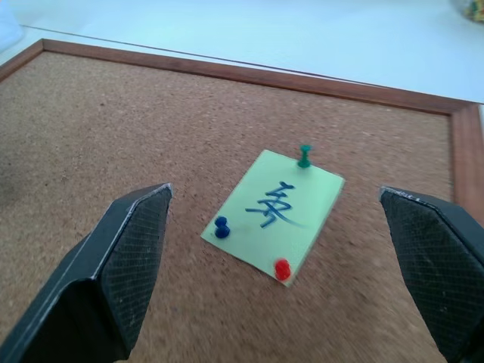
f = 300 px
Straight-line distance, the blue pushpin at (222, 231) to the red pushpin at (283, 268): 36mm.
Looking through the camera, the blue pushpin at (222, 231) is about 155mm away.
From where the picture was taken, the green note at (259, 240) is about 153mm away.
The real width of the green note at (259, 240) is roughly 53mm.
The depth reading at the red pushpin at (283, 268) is 141mm.
